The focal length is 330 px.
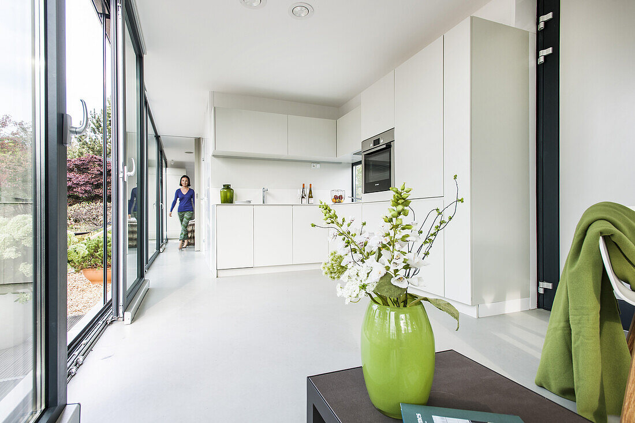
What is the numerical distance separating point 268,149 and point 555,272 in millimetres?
3370

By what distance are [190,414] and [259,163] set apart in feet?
12.5

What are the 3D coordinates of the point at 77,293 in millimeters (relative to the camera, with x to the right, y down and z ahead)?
(-1534, 523, 2100)

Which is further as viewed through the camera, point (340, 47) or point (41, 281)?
point (340, 47)

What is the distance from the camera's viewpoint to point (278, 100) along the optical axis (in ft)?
15.6

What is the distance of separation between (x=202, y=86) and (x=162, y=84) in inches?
19.6

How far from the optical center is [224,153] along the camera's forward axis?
4371mm

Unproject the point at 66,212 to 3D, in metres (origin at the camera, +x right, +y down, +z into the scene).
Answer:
(-0.88, 0.00, 1.15)

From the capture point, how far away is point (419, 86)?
291 cm

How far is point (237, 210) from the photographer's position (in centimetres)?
406

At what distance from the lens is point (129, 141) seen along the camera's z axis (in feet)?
9.14

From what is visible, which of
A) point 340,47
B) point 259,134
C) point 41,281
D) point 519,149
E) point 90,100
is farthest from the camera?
point 259,134

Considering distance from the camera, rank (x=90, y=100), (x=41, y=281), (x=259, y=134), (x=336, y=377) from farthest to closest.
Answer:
(x=259, y=134), (x=90, y=100), (x=41, y=281), (x=336, y=377)

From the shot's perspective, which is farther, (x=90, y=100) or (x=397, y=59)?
(x=397, y=59)

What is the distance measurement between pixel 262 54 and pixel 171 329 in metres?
2.74

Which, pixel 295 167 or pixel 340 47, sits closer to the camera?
pixel 340 47

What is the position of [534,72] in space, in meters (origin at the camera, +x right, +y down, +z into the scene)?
(1.70, -1.09, 2.58)

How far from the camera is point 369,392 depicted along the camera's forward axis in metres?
0.71

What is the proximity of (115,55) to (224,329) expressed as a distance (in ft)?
6.86

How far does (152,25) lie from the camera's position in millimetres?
2895

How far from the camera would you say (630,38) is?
80.9 inches

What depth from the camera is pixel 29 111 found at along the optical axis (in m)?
0.96

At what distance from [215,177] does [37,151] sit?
359cm
